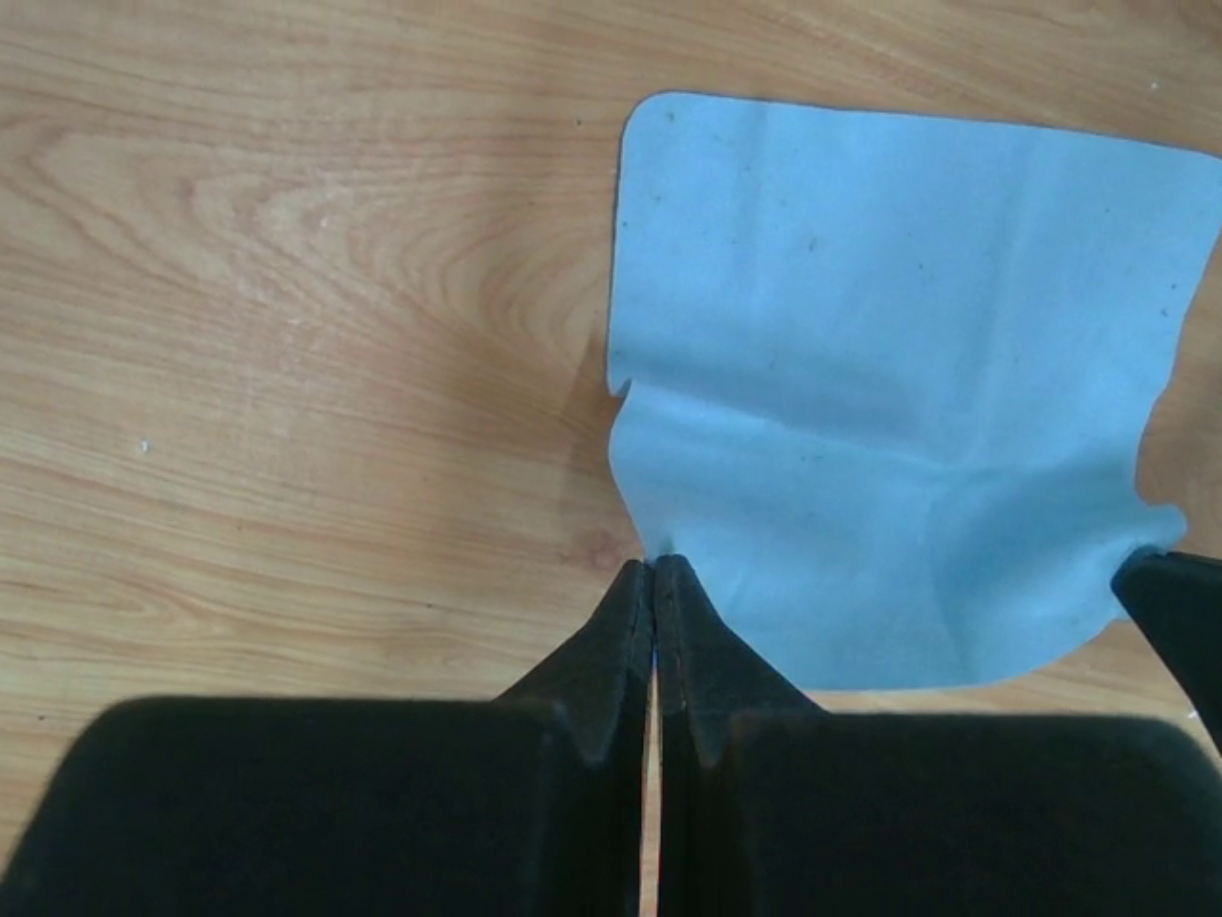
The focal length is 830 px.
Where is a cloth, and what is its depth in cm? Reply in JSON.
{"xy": [890, 384], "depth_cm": 18.4}
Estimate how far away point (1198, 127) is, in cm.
17.6
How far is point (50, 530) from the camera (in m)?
0.161
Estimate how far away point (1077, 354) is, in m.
0.192
